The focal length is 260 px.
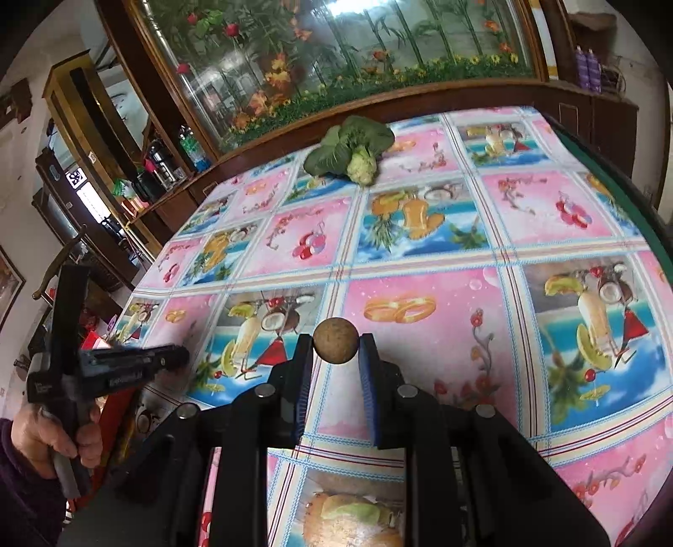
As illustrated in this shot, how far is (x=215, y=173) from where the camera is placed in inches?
52.17

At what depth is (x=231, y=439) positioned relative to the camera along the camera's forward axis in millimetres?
55

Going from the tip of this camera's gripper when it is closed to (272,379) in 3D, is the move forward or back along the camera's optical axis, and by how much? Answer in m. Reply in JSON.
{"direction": "back", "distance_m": 0.043}

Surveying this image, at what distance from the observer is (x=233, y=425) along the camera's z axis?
60 mm

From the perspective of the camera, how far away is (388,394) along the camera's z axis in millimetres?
79

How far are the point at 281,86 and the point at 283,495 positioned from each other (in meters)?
1.387

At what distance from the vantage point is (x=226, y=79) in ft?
3.195

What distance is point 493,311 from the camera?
15.3cm

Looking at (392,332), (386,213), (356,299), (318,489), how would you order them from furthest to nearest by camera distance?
(386,213) > (356,299) > (392,332) > (318,489)

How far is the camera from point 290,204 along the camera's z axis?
38.2 cm

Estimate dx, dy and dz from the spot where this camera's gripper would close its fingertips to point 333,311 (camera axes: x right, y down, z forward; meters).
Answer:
(-0.001, -0.009, 0.079)

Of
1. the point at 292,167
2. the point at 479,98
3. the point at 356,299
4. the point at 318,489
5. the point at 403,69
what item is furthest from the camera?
the point at 403,69

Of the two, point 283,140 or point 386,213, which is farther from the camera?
point 283,140

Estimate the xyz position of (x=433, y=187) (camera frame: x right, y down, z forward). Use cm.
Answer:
(11.7, -10.7, 27.6)

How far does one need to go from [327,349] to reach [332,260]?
0.149 m

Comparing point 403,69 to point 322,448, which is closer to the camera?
point 322,448

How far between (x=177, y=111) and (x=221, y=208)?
4.476 ft

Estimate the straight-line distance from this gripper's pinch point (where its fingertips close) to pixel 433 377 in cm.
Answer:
6.6

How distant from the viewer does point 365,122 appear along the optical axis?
30.6cm

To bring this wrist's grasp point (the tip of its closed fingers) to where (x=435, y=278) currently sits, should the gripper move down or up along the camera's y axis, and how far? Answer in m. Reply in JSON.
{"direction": "up", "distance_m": 0.036}

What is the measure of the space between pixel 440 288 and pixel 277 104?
4.236 ft

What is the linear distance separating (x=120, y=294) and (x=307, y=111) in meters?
3.541

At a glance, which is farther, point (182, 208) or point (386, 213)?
point (182, 208)

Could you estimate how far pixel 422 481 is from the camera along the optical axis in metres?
0.043

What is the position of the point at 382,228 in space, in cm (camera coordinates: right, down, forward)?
(5.0, -5.0, 25.7)

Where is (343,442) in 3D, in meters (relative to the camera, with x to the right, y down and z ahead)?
(0.006, 0.100, 0.135)

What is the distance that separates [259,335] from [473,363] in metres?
0.174
